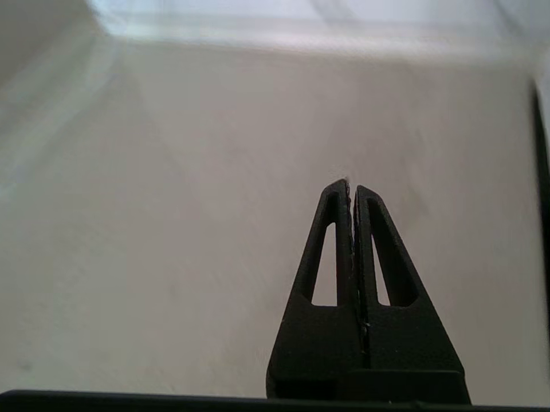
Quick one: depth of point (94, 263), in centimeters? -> about 48.0 cm
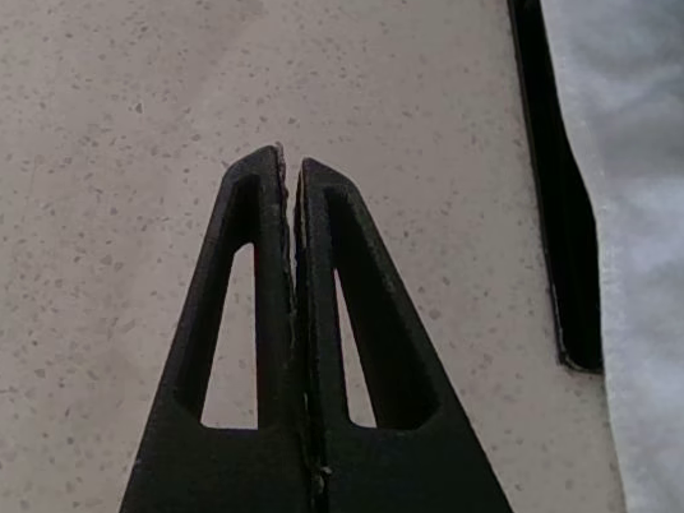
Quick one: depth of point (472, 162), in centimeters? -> about 37.1 cm
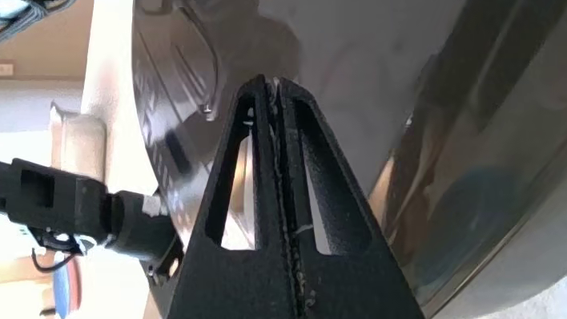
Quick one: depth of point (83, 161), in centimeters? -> about 102.5 cm
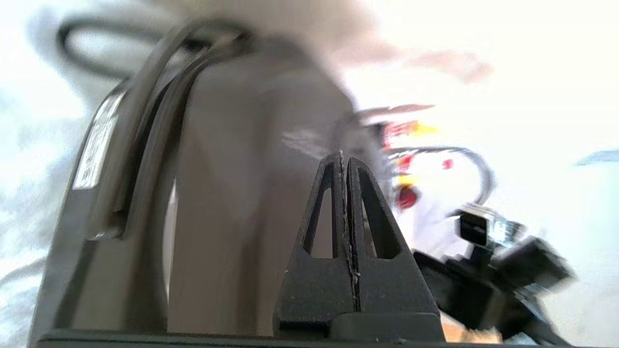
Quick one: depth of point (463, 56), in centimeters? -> about 48.5 cm
